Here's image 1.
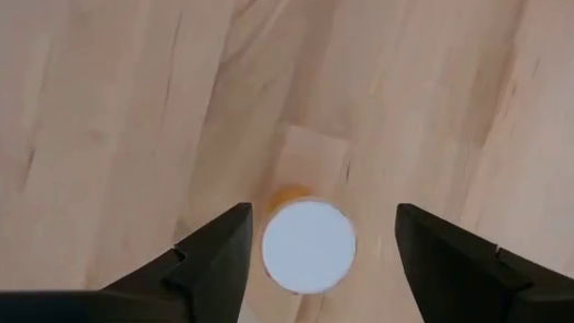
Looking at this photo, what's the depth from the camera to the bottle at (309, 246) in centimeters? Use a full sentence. The depth of the bottle at (309, 246) is 16.6 centimetres.
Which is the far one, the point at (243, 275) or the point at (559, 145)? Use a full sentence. Comparing the point at (243, 275) with the point at (559, 145), the object at greater depth is the point at (559, 145).
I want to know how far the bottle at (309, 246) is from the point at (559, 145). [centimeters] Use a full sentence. The actual distance between the bottle at (309, 246) and the point at (559, 145) is close to 20.5 centimetres.
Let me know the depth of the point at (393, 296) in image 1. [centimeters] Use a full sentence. Along the camera's viewing axis, the point at (393, 296) in image 1 is 24.3 centimetres out.
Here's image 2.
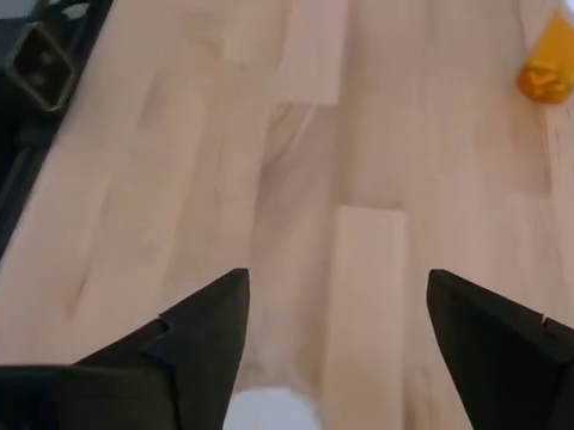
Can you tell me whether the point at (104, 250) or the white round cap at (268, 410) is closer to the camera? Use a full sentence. Of the white round cap at (268, 410) and the point at (104, 250), the one nearer the lens is the white round cap at (268, 410).
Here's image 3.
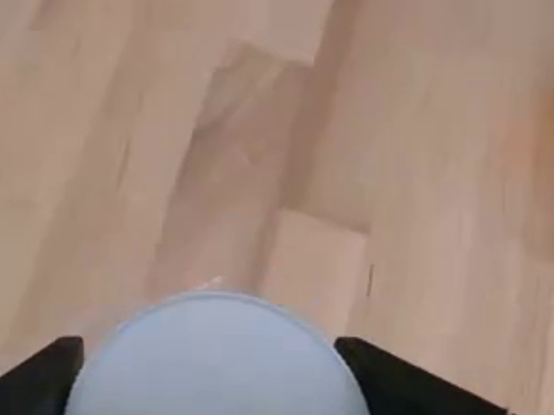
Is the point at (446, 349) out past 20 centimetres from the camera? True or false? true
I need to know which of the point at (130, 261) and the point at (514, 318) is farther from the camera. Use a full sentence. Ranking the point at (130, 261) and the point at (514, 318) by depth, the farther comes out as the point at (514, 318).
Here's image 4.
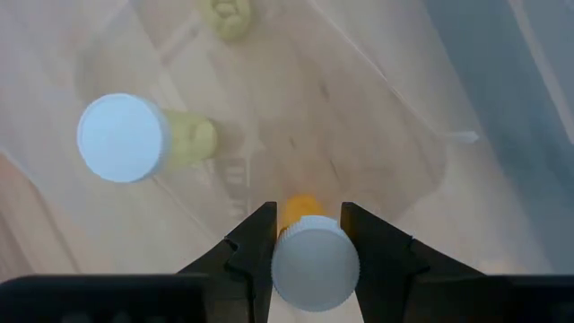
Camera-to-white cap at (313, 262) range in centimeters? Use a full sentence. From the lens, the white cap at (313, 262) is about 8.2 centimetres away.
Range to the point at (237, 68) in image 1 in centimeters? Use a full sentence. The camera depth at the point at (237, 68) in image 1 is 22.1 centimetres.
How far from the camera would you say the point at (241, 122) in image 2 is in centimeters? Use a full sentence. The point at (241, 122) in image 2 lies at roughly 27.2 centimetres from the camera.
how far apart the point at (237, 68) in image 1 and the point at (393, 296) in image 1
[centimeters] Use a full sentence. From the point at (237, 68) in image 1 to the point at (393, 296) in image 1 it is 18.5 centimetres.
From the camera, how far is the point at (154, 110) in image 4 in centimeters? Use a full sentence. Along the camera's viewing axis, the point at (154, 110) in image 4 is 9.7 centimetres out.
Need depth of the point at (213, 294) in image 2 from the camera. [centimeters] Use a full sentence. The z-distance from the camera to the point at (213, 294) in image 2 is 8.7 centimetres.
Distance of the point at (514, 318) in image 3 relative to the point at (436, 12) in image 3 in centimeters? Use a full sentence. As the crow flies, the point at (436, 12) in image 3 to the point at (514, 318) in image 3 is 16.5 centimetres.
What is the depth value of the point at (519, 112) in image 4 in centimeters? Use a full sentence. Relative to the camera, the point at (519, 112) in image 4 sits at a depth of 14.3 centimetres.
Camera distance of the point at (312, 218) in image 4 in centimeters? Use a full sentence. Relative to the camera, the point at (312, 218) in image 4 sits at a depth of 8.6 centimetres.
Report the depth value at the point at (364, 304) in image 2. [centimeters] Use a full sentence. The point at (364, 304) in image 2 appears at a camera distance of 21.5 centimetres.
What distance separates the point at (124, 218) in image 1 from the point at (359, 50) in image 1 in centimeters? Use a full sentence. In the real scene, the point at (124, 218) in image 1 and the point at (359, 50) in image 1 are separated by 18.4 centimetres, point to point.
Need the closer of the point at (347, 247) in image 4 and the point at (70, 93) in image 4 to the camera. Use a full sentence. Comparing the point at (347, 247) in image 4 and the point at (70, 93) in image 4, the smaller distance from the camera belongs to the point at (347, 247) in image 4.
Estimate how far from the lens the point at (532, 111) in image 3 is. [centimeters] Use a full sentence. The point at (532, 111) in image 3 appears at a camera distance of 35.0 centimetres.
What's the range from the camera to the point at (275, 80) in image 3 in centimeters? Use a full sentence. The point at (275, 80) in image 3 sits 31.6 centimetres from the camera.
